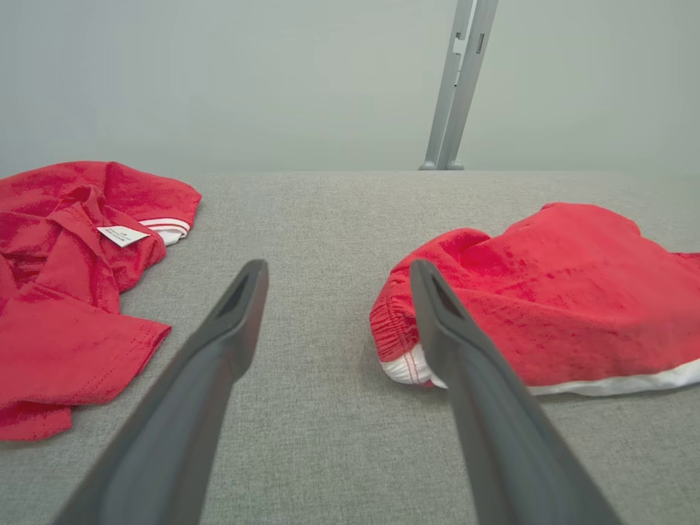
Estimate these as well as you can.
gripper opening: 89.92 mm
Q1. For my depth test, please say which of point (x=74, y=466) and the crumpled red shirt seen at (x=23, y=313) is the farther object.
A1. The crumpled red shirt seen at (x=23, y=313).

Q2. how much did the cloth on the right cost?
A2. can't tell from the photo

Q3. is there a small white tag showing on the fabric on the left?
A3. yes, there's a small white tag on it.

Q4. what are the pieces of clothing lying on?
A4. they're lying on a grey, fabric-like surface.

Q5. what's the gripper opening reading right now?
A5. it's 89.92 mm

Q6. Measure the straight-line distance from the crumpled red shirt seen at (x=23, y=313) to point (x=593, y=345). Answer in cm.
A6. About 33.9 cm.

